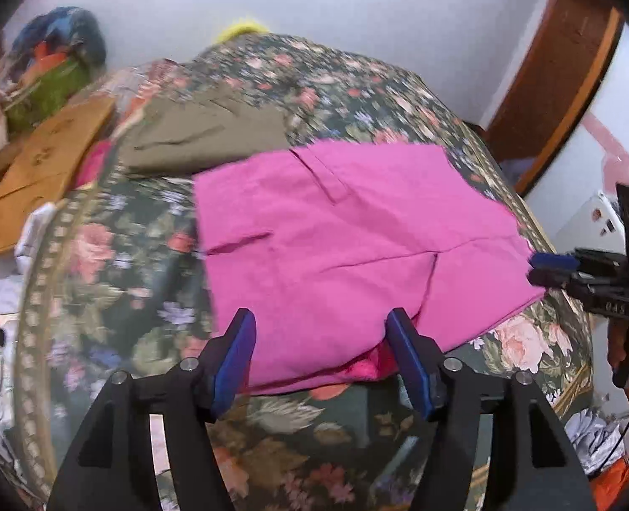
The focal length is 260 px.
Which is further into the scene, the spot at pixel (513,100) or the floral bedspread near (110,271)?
spot at pixel (513,100)
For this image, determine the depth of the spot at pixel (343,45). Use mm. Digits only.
1182
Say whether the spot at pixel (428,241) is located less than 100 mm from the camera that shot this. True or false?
false
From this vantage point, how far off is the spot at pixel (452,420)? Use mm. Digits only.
50
